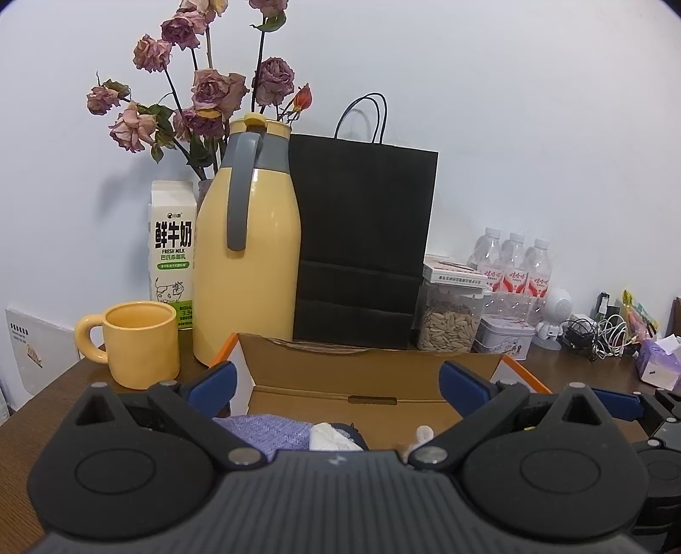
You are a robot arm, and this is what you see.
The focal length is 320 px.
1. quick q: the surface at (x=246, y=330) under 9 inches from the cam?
no
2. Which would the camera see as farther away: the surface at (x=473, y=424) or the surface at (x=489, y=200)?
the surface at (x=489, y=200)
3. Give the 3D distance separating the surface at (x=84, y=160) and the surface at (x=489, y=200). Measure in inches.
36.8 inches
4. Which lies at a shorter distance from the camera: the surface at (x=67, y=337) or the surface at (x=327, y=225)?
the surface at (x=327, y=225)
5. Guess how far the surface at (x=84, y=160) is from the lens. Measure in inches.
21.4 inches
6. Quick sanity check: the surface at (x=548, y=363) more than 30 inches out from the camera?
no
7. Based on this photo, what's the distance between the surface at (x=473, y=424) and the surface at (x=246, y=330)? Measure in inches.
12.9 inches
